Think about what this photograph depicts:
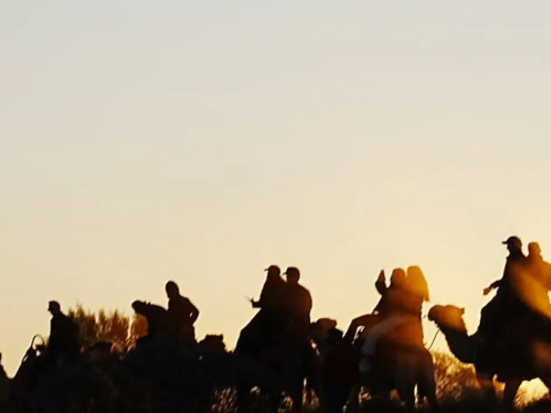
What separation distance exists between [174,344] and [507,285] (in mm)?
4378

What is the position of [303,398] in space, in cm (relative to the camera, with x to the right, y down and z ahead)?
(40, 282, 3588)

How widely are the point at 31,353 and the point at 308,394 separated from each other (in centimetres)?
418

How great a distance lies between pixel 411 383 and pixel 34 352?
716 centimetres

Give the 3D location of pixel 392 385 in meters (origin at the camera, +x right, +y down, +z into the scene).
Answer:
(1.54, 2.36, 32.31)

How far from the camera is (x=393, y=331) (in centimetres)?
3209

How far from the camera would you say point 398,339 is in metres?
32.0

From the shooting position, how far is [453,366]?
149ft

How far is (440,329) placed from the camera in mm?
34884

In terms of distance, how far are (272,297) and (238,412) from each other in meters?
3.65

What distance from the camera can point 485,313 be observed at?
32.2 metres

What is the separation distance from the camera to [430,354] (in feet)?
106

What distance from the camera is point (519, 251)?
3160 cm

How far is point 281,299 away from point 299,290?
325mm

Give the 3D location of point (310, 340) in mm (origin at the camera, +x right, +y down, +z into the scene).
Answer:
(500, 1917, 35155)

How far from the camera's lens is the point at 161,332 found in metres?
36.1

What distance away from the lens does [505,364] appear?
31600mm
